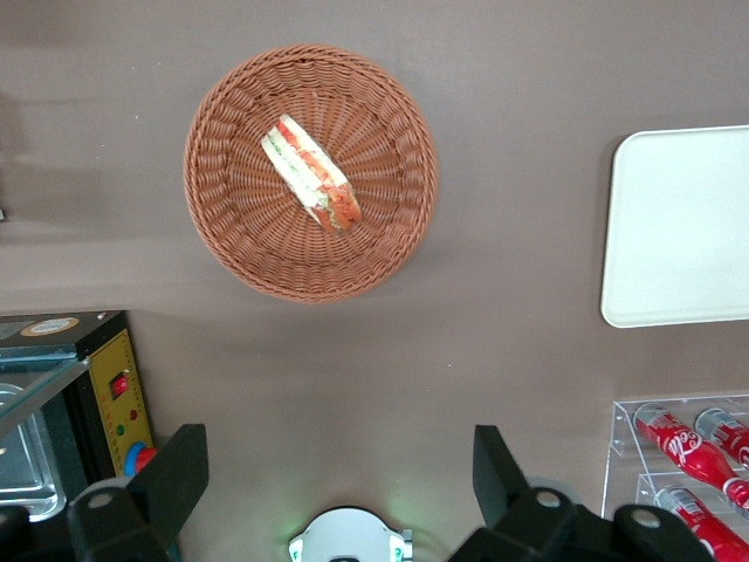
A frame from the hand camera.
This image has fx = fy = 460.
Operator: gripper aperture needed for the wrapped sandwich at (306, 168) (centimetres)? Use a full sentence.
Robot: The span of the wrapped sandwich at (306, 168) from edge to edge is 5.1 centimetres.
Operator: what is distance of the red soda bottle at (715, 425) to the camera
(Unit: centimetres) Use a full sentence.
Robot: The red soda bottle at (715, 425) sits 66.5 centimetres from the camera.
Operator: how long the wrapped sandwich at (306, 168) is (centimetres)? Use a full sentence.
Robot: Taking its longest dimension, the wrapped sandwich at (306, 168) measures about 14.7 centimetres.
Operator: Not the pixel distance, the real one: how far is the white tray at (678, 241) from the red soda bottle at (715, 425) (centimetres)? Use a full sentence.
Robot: In the real scene, the white tray at (678, 241) and the red soda bottle at (715, 425) are separated by 28.3 centimetres, point to point.
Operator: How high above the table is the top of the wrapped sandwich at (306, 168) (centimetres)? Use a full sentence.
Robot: The top of the wrapped sandwich at (306, 168) is 13.5 centimetres above the table.
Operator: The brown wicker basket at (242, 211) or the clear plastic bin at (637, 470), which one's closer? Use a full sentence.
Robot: Of the two, the clear plastic bin at (637, 470) and the brown wicker basket at (242, 211), the one nearest the camera is the brown wicker basket.
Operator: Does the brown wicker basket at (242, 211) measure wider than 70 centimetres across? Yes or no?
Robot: No
